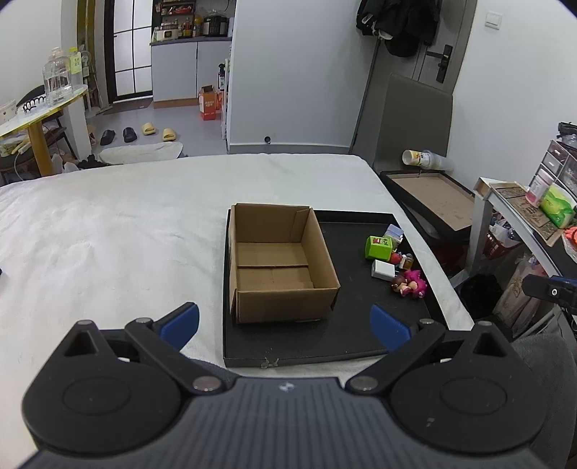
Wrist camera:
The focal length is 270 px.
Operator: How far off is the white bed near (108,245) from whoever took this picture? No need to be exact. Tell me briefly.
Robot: Estimated at 489 mm.
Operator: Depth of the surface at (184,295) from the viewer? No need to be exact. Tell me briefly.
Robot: It's roughly 429 mm from the lens.
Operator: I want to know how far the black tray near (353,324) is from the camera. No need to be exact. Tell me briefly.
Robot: Looks like 435 mm.
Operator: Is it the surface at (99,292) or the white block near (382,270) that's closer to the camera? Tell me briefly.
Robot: That's the surface at (99,292).
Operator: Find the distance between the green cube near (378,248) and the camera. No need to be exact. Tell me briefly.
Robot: 520 mm or so.
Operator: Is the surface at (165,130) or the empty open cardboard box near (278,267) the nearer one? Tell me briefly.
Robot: That's the empty open cardboard box near (278,267).
